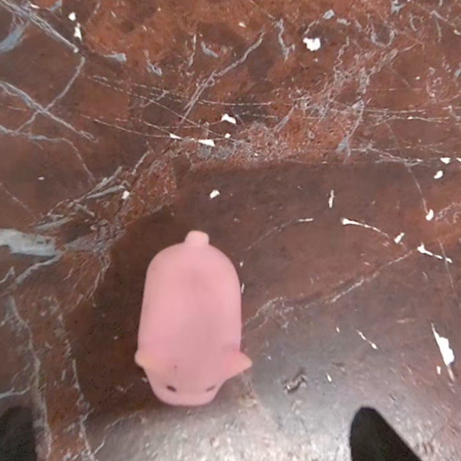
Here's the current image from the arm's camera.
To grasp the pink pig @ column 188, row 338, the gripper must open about 3.0 cm.
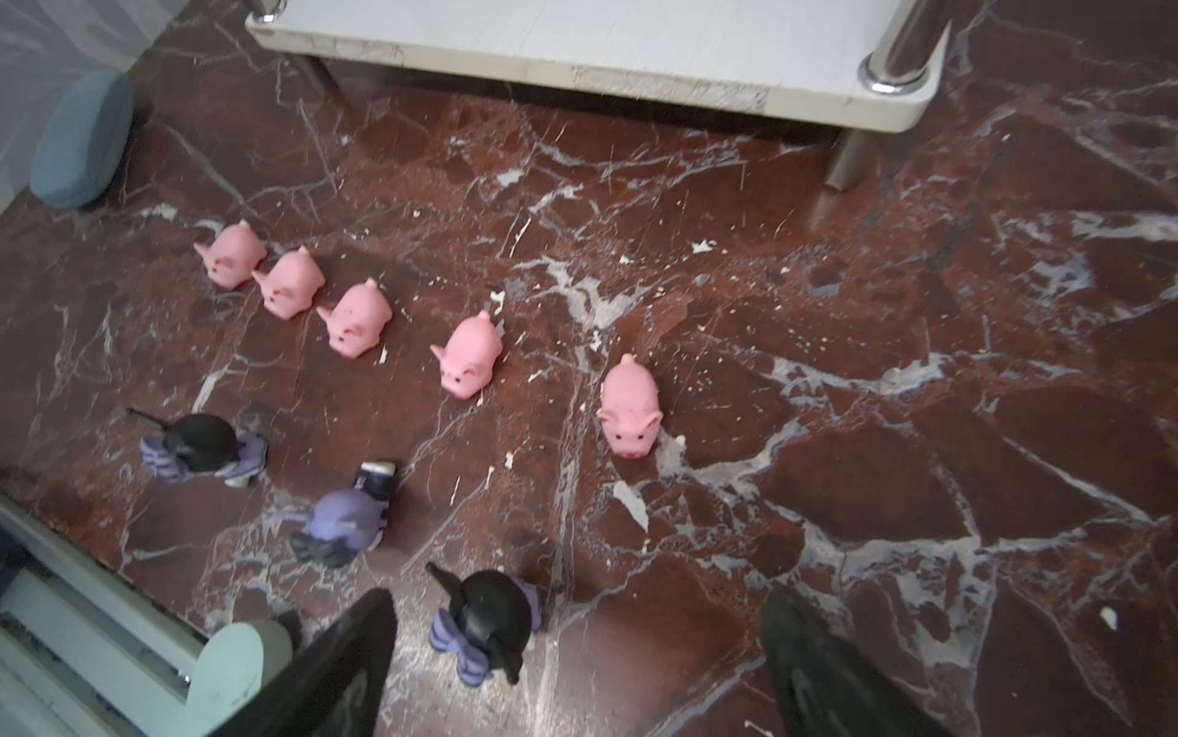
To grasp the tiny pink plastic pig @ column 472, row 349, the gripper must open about 4.1 cm.
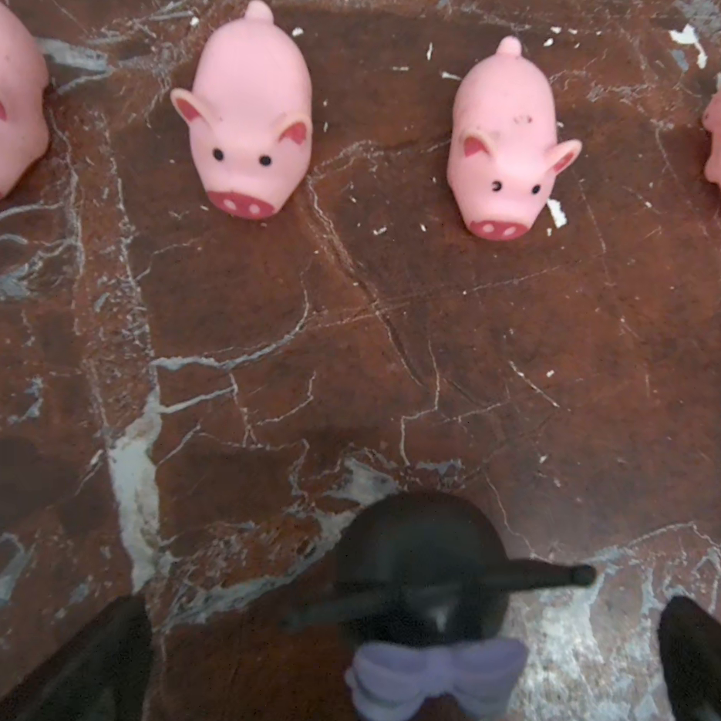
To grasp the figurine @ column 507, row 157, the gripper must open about 3.3 cm.
